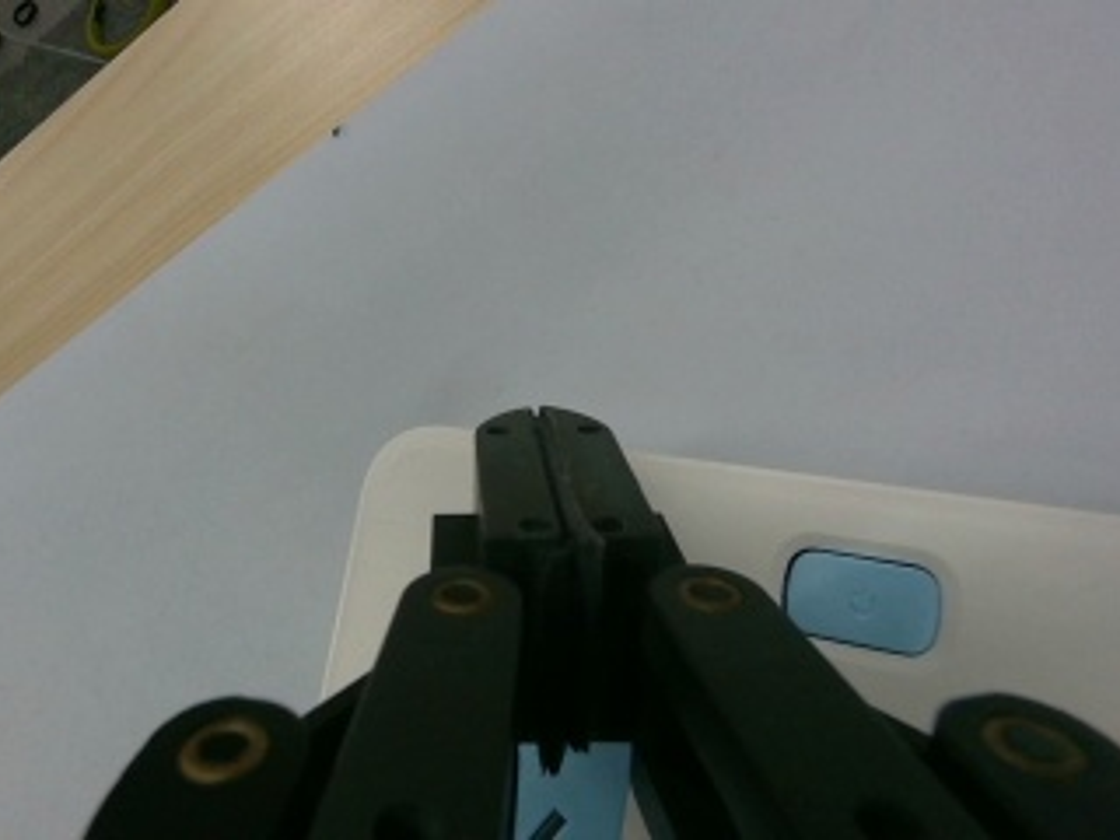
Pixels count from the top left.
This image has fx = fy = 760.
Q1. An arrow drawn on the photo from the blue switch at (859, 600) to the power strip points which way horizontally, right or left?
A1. right

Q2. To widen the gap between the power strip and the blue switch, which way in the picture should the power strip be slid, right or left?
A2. right

